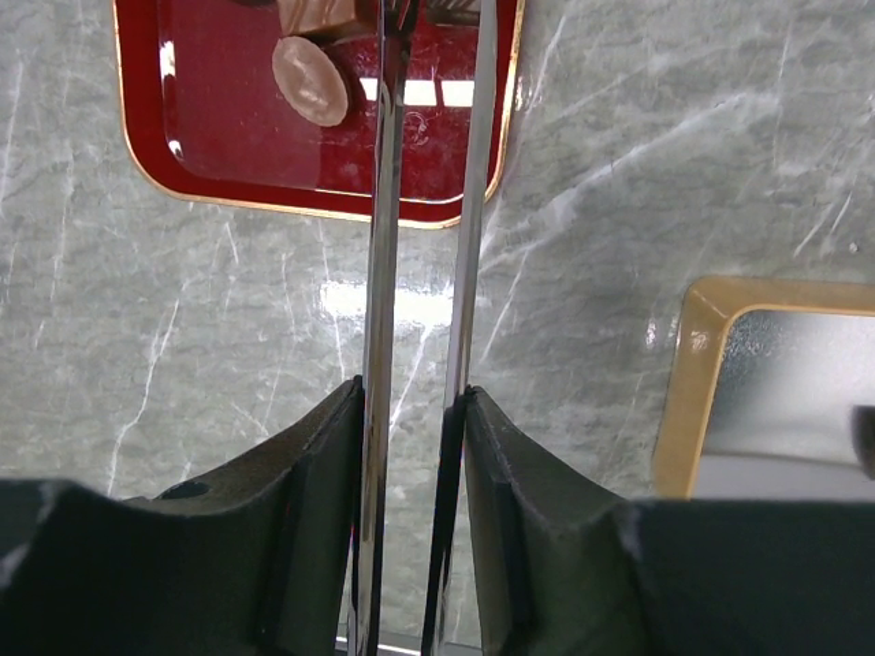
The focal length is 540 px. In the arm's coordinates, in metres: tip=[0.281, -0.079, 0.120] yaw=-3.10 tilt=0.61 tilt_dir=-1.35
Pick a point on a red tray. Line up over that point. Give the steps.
Red tray: at (205, 151)
Where the gripper would land: (455, 304)
Error right in the image ≈ -0.118 m
Error up in the image ≈ 0.070 m
Image right, in the arm's axes = (cos(yaw), sin(yaw)) = (cos(-3.10), sin(-3.10)) = (-0.999, -0.042)
Image up, in the arm's axes = (-sin(yaw), cos(yaw)) = (0.042, -0.999)
Move = error right · image right + error up · image up = -0.118 · (-0.999, -0.042) + 0.070 · (0.042, -0.999) = (0.121, -0.065) m
Goal = tip + move = (0.281, -0.079) + (0.121, -0.065) = (0.402, -0.144) m
Distance to move = √(0.121² + (-0.065)²) = 0.137 m
Lined up before the move (within 0.02 m)? 0.137 ≥ 0.02, so no
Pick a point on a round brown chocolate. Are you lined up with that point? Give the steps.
Round brown chocolate: at (312, 79)
Where the gripper would land: (455, 304)
Error right in the image ≈ -0.056 m
Error up in the image ≈ 0.095 m
Image right, in the arm's axes = (cos(yaw), sin(yaw)) = (cos(-3.10), sin(-3.10)) = (-0.999, -0.042)
Image up, in the arm's axes = (-sin(yaw), cos(yaw)) = (0.042, -0.999)
Move = error right · image right + error up · image up = -0.056 · (-0.999, -0.042) + 0.095 · (0.042, -0.999) = (0.060, -0.093) m
Goal = tip + move = (0.281, -0.079) + (0.060, -0.093) = (0.341, -0.172) m
Distance to move = √(0.060² + (-0.093)²) = 0.111 m
Lined up (within 0.02 m)? 0.111 ≥ 0.02, so no
